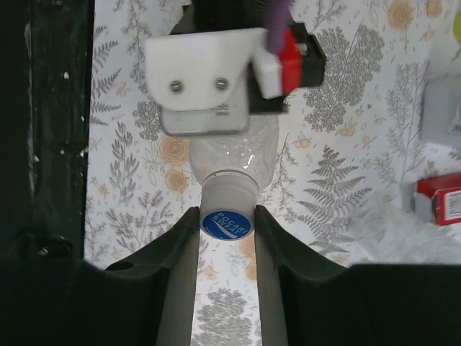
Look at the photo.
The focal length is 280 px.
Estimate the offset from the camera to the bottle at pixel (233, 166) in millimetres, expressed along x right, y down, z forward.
[1, -5, 146]
